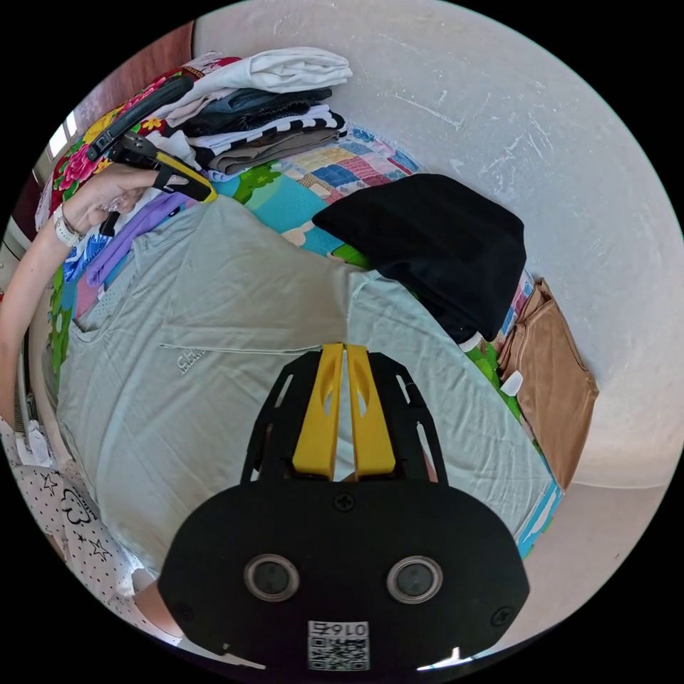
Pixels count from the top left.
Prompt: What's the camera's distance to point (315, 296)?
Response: 29.3 cm

